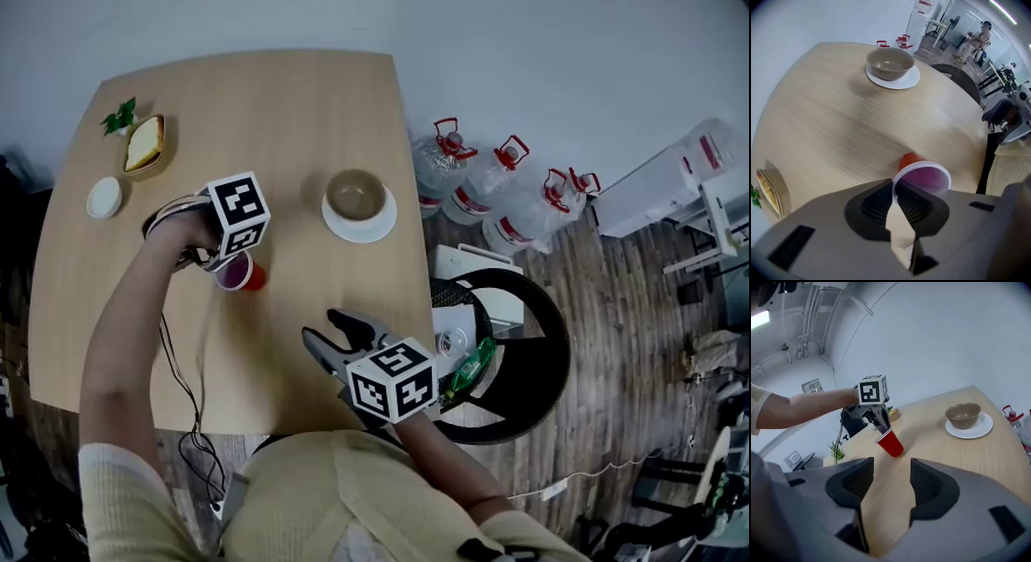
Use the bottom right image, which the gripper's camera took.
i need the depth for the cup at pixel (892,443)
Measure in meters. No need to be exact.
around 0.25 m
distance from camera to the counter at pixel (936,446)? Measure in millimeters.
around 218 mm
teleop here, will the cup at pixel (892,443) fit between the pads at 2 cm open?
nope
